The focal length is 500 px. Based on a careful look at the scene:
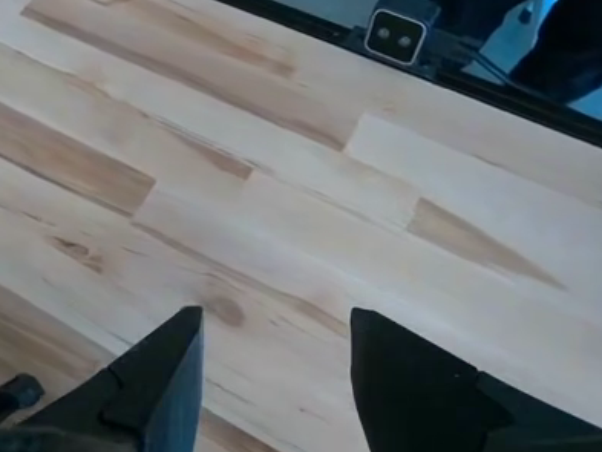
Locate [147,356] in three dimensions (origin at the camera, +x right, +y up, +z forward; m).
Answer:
(-0.024, -0.021, 0.076)

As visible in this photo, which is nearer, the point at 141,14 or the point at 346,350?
the point at 346,350

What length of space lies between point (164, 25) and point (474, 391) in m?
0.458

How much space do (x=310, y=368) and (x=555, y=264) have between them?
0.196 m

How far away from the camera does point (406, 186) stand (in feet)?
1.318

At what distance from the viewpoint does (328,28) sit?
45.4cm

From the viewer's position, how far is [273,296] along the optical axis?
36.4 cm

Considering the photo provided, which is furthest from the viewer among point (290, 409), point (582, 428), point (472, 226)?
point (472, 226)

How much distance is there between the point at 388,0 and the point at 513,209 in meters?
0.186

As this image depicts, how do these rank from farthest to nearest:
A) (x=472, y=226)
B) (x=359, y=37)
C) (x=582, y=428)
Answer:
(x=359, y=37), (x=472, y=226), (x=582, y=428)

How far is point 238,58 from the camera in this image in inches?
17.30

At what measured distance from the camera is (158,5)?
0.459m

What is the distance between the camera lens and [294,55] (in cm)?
44.3

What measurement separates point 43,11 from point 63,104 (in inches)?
4.46

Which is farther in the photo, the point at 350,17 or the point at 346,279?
the point at 350,17

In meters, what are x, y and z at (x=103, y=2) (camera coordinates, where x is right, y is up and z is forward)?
(-0.188, 0.213, 0.459)

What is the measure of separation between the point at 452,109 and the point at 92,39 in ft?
1.064

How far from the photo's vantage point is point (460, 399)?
6.8 centimetres

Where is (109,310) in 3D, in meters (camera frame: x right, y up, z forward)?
(-0.142, -0.063, 0.352)

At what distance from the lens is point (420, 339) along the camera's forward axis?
0.093 metres

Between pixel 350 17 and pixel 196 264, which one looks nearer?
pixel 196 264

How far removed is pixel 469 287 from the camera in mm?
376

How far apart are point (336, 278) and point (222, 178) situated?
0.391ft
